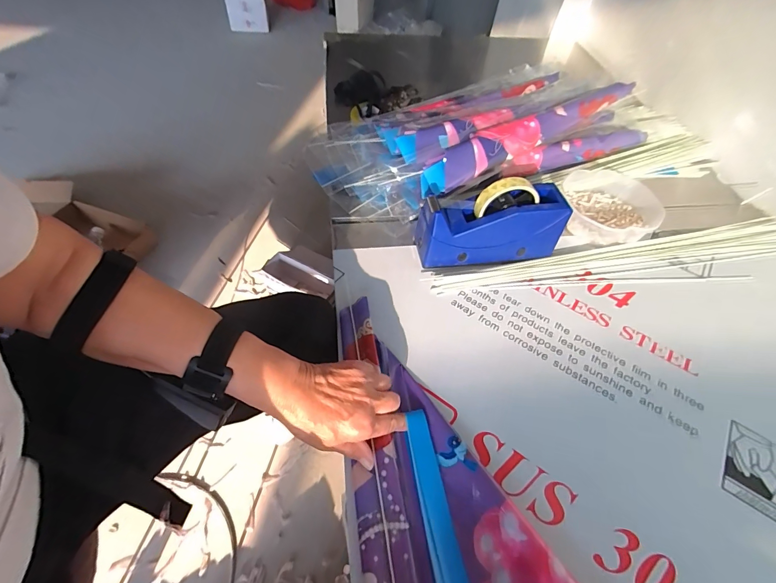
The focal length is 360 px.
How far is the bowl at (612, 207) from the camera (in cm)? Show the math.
Opposite edges: (571, 207), (664, 207)
Physical size: about 15.7 cm
Size in pixels = 664 - 571 = 93 px
Depth = focal length * physical size / size in pixels = 360 * 15.7 / 93 = 60.8 cm
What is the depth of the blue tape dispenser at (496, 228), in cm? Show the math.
Opposite edges: (414, 236), (570, 216)
Physical size: about 22.7 cm
Size in pixels = sqrt((570 - 414)^2 + (236 - 216)^2) = 157 px
Depth = focal length * physical size / size in pixels = 360 * 22.7 / 157 = 52.1 cm
